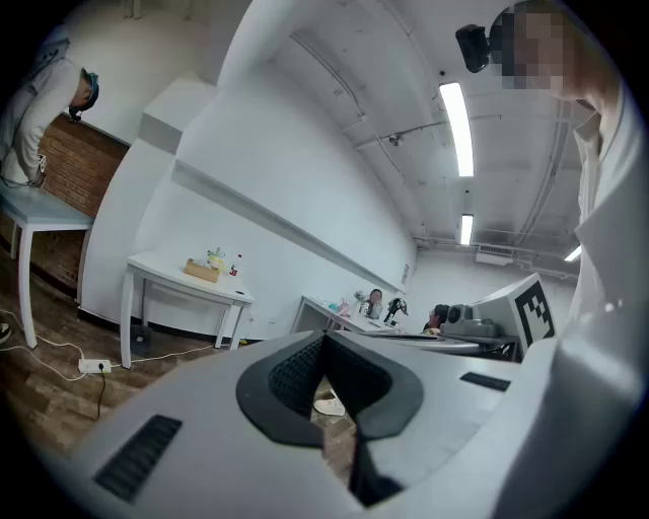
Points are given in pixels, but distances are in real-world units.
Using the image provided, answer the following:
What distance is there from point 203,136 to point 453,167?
3274mm

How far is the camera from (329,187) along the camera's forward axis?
1.81 m

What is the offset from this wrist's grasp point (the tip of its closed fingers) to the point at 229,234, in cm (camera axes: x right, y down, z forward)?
(-89.5, -27.2, 118.0)

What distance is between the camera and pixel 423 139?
5.459 ft

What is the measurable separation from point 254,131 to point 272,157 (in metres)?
0.31

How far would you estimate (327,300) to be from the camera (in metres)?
2.24

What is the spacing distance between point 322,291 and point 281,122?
2.16 m

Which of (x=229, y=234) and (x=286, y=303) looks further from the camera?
(x=286, y=303)

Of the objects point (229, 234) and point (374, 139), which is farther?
point (374, 139)

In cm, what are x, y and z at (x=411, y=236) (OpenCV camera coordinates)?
(243.2, -60.0, 395.8)

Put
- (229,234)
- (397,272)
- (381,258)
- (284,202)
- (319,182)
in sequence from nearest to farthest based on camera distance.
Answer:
(229,234) → (284,202) → (319,182) → (381,258) → (397,272)

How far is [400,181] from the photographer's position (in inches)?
96.87

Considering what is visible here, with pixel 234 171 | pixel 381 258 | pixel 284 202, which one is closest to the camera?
pixel 234 171

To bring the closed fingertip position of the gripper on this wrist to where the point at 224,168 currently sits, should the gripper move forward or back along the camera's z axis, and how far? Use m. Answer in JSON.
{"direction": "forward", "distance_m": 0.926}

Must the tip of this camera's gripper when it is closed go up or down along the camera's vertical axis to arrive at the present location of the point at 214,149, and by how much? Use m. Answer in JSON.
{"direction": "up", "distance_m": 0.950}

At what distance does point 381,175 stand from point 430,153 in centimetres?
91.1

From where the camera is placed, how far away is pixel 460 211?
8.420 feet

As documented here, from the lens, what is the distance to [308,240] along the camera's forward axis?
6.222 ft

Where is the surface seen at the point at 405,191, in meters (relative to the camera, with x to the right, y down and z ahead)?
(1.549, -1.293, 2.621)

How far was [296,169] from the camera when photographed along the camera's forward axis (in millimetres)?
1481

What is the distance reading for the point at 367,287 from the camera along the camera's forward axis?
295.5 cm

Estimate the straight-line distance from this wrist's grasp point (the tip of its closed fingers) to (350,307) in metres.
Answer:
1.57

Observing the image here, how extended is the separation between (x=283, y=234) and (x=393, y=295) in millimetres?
3460

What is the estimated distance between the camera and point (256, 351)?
0.07 metres

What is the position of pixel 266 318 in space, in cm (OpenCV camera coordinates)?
(-67.8, 70.7, 164.3)

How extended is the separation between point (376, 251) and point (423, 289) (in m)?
2.59

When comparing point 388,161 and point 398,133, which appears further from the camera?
point 388,161
